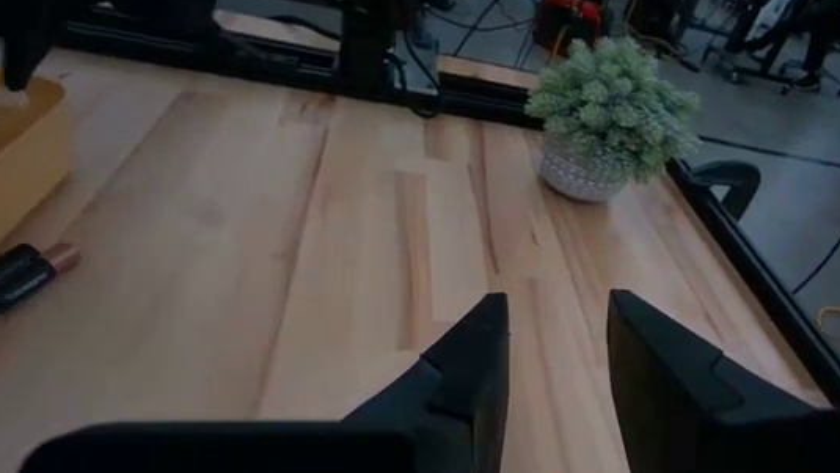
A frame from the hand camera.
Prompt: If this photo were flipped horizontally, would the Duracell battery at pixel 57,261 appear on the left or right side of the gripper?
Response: right

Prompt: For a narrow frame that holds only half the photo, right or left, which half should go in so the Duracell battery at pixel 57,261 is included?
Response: left

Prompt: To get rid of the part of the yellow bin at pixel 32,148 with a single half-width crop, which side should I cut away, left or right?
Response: left

